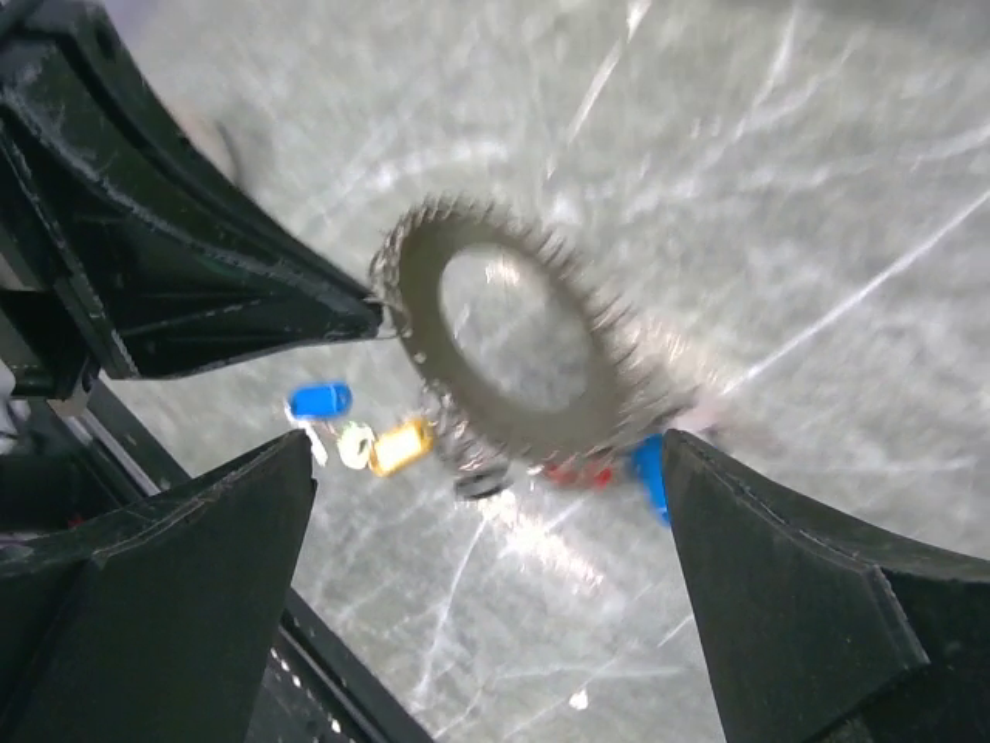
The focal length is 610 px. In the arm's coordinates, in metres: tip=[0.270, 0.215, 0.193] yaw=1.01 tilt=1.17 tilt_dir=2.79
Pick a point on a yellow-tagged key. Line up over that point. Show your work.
Yellow-tagged key: at (407, 441)
Going straight down, the gripper lands at: (656, 485)
Error right in the picture: about -0.148 m
Error up in the picture: about 0.029 m
Picture right, in the arm's axes = (cos(yaw), sin(yaw)) = (cos(1.01), sin(1.01)) = (0.532, 0.847)
Picture up, in the arm's axes = (-sin(yaw), cos(yaw)) = (-0.847, 0.532)
Move = error right * picture right + error up * picture up = -0.148 * (0.532, 0.847) + 0.029 * (-0.847, 0.532) = (-0.103, -0.110) m
Goal = tip + move = (0.270, 0.215) + (-0.103, -0.110) = (0.167, 0.105) m
Distance to move = sqrt((-0.103)^2 + (-0.110)^2) = 0.151 m
Lined up to begin with (within 0.02 m)? 0.151 >= 0.02, so no
